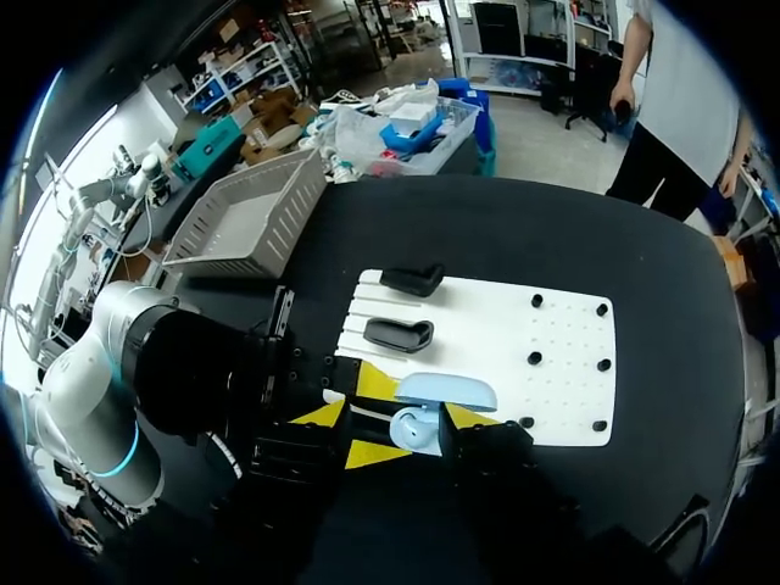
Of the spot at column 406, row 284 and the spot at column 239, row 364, the spot at column 239, row 364 is higher.
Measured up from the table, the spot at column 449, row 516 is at 0.0 centimeters.
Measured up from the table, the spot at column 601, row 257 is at 0.0 centimeters.
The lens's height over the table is 25.0 centimeters.
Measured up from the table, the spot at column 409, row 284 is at 3.3 centimeters.
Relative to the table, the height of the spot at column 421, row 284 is 3.3 centimeters.
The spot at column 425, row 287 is 3.1 centimeters above the table.
